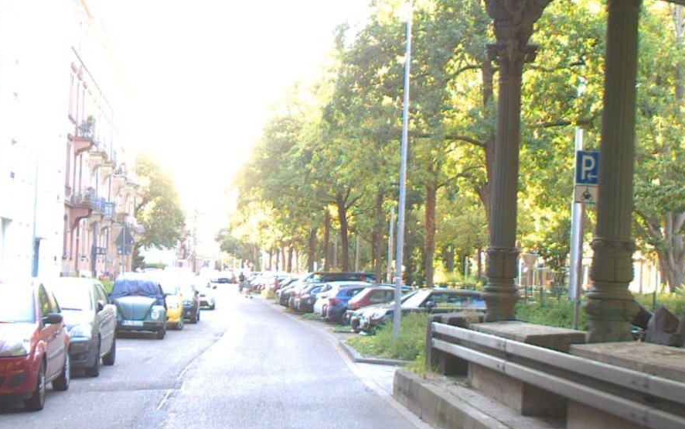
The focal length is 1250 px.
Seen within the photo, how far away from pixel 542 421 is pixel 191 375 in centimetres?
1023

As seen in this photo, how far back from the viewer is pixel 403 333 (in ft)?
85.6

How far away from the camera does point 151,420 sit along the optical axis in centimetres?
1335

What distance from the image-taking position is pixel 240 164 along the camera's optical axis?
209 ft

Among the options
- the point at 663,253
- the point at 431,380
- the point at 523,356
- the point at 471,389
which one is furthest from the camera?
the point at 663,253

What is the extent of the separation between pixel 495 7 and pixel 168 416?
580 centimetres

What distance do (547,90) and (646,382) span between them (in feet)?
69.5

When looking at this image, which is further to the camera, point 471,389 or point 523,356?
point 471,389

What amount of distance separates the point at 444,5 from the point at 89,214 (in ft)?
155

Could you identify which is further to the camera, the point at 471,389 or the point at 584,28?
the point at 584,28

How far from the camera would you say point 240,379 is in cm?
1926

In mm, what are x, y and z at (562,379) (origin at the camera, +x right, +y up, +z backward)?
(1704, -1222, -9819)

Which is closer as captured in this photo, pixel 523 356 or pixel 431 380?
pixel 523 356

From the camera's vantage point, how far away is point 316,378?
1988cm

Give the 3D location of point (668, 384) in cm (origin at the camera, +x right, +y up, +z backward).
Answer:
(189, -94, -738)

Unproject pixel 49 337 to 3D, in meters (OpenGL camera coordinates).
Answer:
(-3.47, -1.38, -14.56)

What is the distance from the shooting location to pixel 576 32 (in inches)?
1087

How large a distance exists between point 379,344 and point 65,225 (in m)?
44.9

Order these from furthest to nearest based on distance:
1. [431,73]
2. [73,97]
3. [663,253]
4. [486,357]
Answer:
[73,97] → [663,253] → [431,73] → [486,357]

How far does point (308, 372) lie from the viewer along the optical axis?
69.1 feet

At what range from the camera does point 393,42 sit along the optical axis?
93.0ft

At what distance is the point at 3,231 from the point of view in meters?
48.4

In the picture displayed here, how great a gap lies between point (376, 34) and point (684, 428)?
22.1m
